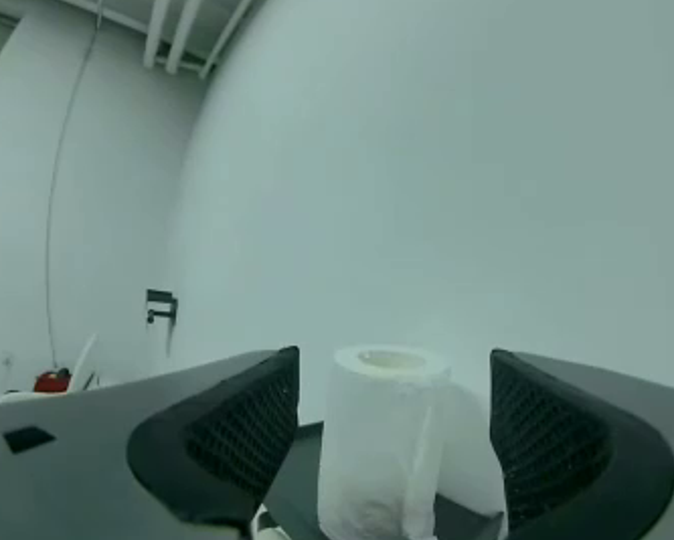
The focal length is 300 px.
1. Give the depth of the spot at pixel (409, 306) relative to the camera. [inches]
8.9 inches
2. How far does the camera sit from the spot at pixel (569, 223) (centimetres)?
13.4 centimetres
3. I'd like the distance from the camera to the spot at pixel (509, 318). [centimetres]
16.2 centimetres
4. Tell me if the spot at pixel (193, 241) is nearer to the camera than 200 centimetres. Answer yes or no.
yes
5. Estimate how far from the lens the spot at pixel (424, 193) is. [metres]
0.224 metres
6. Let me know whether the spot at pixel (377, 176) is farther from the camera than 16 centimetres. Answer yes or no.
yes
